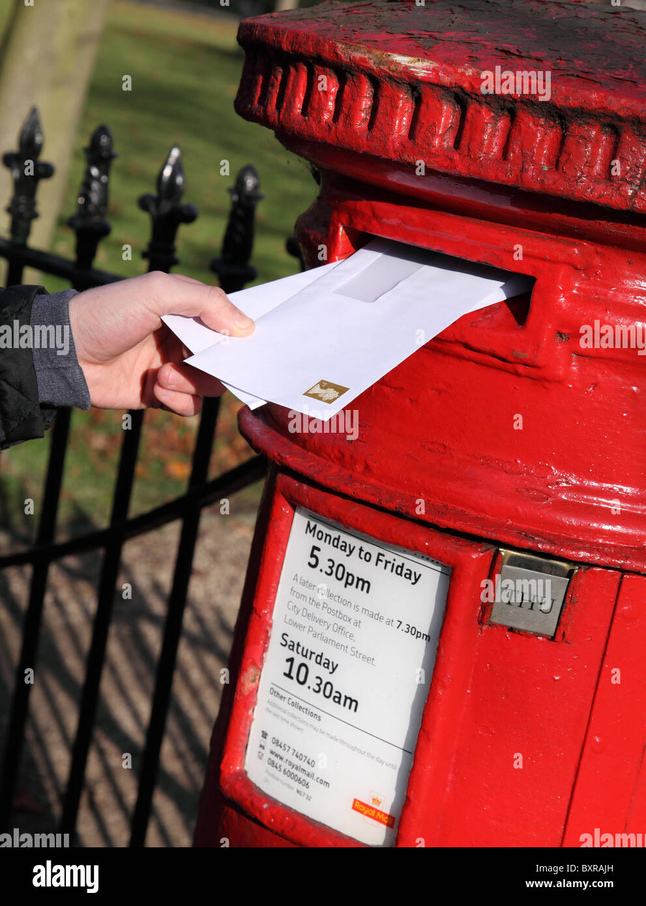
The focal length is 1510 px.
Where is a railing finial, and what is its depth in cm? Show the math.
Position in the image: (92, 197)
Edge pixels: (83, 267), (103, 126)
Span in the image = sqrt((103 - 83)^2 + (267 - 126)^2) = 142 px
True span ≈ 12.6 cm
Depth = focal length * true span / span in the image = 1510 * 12.6 / 142 = 134.0 cm
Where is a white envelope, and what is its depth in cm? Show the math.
Position in the image: (346, 323)
Edge pixels: (207, 372), (528, 277)
Span in the image = sqrt((528 - 207)^2 + (372 - 277)^2) = 335 px
True span ≈ 19.2 cm
Depth = focal length * true span / span in the image = 1510 * 19.2 / 335 = 86.5 cm
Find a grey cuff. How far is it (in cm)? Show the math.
Position in the image: (56, 352)
Edge pixels: (47, 295), (65, 405)
Span in the image = sqrt((65 - 47)^2 + (405 - 295)^2) = 111 px
True span ≈ 7.4 cm
Depth = focal length * true span / span in the image = 1510 * 7.4 / 111 = 100.7 cm
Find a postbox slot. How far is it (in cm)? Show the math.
Position in the image: (415, 258)
Edge pixels: (351, 276), (531, 302)
Span in the image = sqrt((531 - 351)^2 + (302 - 276)^2) = 182 px
True span ≈ 10.7 cm
Depth = focal length * true span / span in the image = 1510 * 10.7 / 182 = 88.8 cm
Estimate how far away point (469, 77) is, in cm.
78.8
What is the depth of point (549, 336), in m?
0.82
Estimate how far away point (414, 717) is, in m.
0.89
